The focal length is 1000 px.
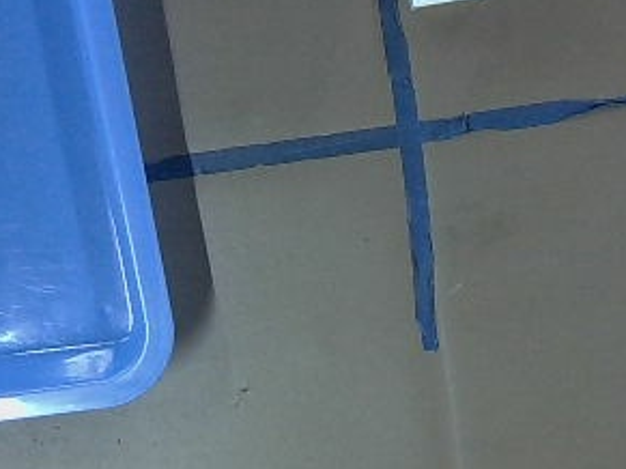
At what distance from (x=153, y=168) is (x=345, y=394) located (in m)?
0.137

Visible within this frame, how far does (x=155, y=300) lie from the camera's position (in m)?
0.439

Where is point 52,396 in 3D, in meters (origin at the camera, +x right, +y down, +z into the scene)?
(-0.116, 0.073, 0.451)

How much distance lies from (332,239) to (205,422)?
0.357 feet

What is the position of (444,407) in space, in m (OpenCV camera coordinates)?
(0.063, 0.083, 0.472)

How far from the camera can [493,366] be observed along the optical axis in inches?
18.38

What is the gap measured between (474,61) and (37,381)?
0.245 meters

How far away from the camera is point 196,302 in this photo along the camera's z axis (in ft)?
1.546

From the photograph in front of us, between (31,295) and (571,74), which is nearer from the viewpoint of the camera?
(571,74)

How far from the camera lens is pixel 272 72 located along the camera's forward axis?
453 millimetres

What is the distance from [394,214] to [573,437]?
139 millimetres

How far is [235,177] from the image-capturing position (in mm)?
462

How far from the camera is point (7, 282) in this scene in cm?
47.5

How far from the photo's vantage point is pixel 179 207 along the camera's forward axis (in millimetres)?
465

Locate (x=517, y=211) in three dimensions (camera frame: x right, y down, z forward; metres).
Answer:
(0.093, -0.010, 0.456)

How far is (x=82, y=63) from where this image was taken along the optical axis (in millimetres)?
457

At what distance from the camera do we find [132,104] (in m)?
0.459

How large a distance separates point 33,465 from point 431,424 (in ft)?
0.641

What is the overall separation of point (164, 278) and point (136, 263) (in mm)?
13
